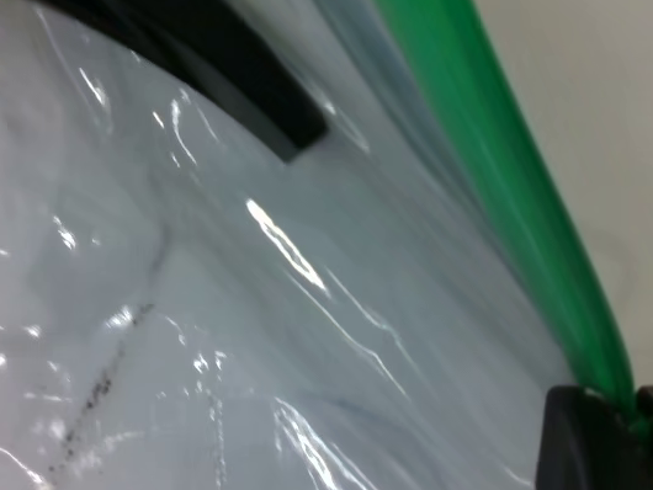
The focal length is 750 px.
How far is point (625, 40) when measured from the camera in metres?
0.252

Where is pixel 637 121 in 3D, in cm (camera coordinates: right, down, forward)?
(9.7, -3.9, 23.7)

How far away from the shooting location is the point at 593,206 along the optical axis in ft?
0.754

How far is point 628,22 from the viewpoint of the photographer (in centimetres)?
25.5

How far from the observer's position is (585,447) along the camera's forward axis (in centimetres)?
11.2

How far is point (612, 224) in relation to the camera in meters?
0.225

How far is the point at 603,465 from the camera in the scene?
0.104 meters

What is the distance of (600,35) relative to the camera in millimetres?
256

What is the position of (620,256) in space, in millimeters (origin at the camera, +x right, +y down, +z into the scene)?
(85, 3, 219)

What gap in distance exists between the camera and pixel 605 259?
0.733 feet

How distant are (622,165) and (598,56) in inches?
1.72

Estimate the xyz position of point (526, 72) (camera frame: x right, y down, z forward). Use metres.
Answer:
(0.068, -0.059, 0.258)

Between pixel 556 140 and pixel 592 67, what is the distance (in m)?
0.029

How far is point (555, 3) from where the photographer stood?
268mm
